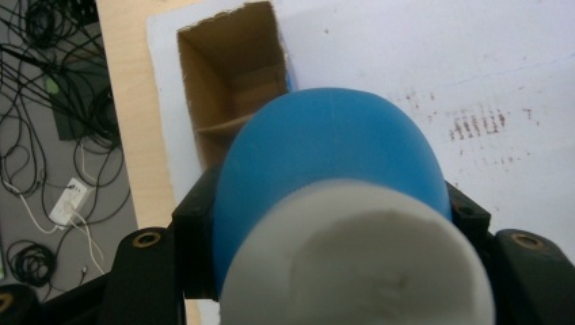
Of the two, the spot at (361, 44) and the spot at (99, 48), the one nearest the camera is the spot at (361, 44).
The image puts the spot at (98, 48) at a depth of 116 cm.
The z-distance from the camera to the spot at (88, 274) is 126 cm.
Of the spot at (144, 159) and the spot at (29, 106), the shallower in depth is the spot at (144, 159).
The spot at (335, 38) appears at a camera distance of 42 cm.
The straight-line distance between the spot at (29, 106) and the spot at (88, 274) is 78 cm.
